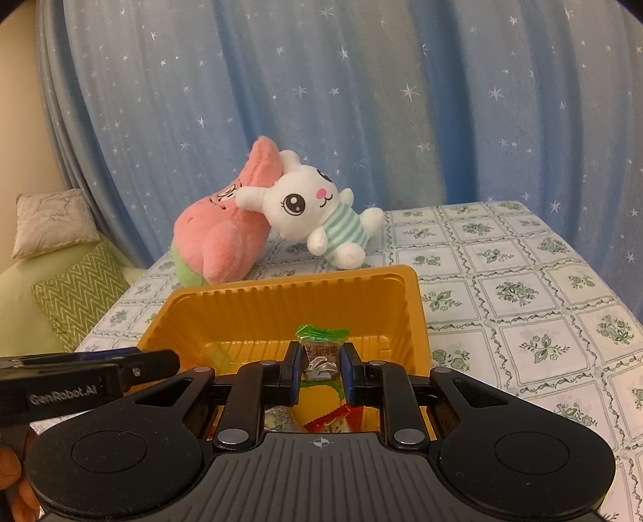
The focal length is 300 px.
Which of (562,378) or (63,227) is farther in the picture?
(63,227)

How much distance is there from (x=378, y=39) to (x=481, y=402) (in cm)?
57.0

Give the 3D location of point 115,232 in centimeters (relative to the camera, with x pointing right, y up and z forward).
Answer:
(-92.8, 20.4, 112.0)

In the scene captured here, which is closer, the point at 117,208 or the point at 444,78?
the point at 444,78

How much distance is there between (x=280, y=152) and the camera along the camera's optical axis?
0.42 m

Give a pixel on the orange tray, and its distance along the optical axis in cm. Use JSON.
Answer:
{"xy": [281, 299], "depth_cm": 29.8}

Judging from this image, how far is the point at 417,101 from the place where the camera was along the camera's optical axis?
441 mm

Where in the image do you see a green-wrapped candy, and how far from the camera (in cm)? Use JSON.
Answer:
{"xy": [320, 348], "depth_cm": 13.7}

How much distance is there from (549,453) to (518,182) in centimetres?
64.2

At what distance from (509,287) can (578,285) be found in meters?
0.10

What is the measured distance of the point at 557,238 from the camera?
35.3 cm

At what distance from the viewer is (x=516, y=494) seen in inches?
1.33

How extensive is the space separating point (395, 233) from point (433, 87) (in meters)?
0.33

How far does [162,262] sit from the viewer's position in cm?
61.2

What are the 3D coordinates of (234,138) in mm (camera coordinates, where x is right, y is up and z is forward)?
(-231, 374, 724)

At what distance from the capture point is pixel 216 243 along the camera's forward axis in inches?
14.00

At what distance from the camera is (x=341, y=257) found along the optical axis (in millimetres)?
388

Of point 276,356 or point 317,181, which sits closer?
point 276,356

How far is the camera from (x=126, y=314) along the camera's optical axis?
1.480 ft
